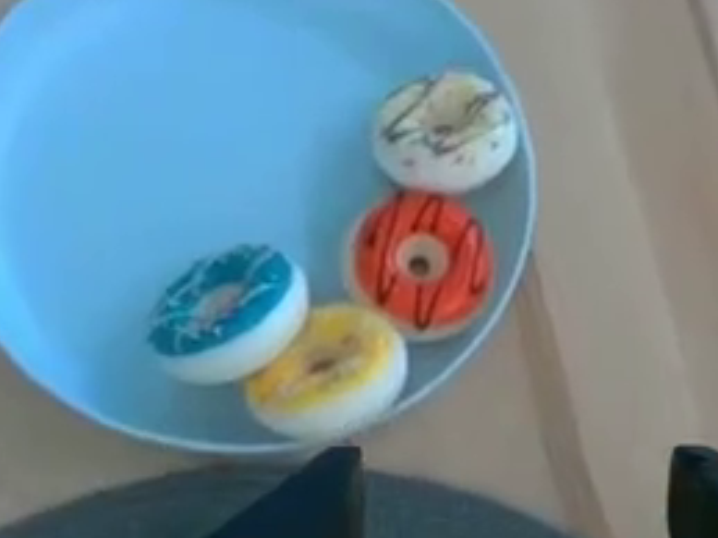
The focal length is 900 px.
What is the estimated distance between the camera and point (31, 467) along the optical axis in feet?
0.917

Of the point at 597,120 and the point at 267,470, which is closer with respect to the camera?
the point at 267,470

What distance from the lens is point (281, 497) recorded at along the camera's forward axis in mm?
89

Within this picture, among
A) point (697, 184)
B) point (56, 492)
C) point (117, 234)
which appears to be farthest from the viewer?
point (697, 184)

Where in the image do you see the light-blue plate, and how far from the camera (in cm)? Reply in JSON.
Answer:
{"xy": [98, 126], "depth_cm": 31.8}

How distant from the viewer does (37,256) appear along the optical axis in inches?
11.73

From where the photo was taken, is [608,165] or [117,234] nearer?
[117,234]

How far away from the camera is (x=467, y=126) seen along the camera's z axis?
0.978 ft

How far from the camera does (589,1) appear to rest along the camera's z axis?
1.166ft

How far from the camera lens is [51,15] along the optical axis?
0.327 metres

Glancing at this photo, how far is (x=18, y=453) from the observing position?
28.1cm

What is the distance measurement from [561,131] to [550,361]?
0.291 ft

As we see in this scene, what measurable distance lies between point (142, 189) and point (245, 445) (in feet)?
0.312

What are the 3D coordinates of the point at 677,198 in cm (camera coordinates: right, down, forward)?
(11.8, -2.6, 32.7)

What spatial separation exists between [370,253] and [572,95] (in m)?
0.110

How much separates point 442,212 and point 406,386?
0.190ft

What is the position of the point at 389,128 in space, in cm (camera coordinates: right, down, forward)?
(1.1, -4.6, 30.3)

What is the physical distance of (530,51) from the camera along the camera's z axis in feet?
1.134
